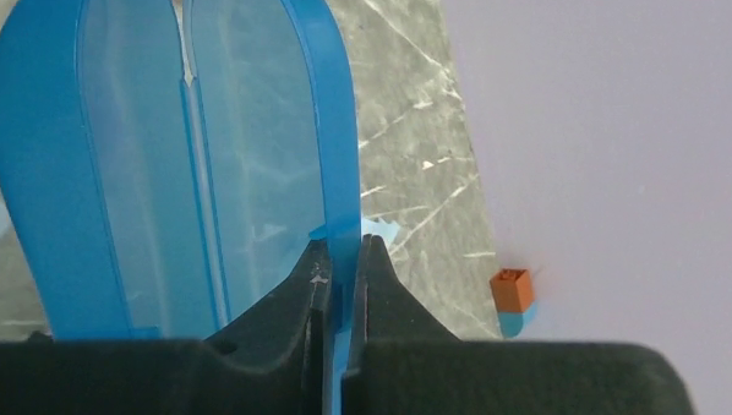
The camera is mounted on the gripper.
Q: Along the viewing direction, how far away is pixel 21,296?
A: The depth is 25.9 centimetres.
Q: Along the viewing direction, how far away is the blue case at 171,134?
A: The depth is 18.9 centimetres.
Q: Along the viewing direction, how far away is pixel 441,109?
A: The depth is 54.1 centimetres.
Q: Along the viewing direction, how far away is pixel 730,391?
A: The depth is 49.7 centimetres.
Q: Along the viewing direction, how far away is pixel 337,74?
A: The depth is 12.1 centimetres.
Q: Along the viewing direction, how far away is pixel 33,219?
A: The depth is 17.7 centimetres.
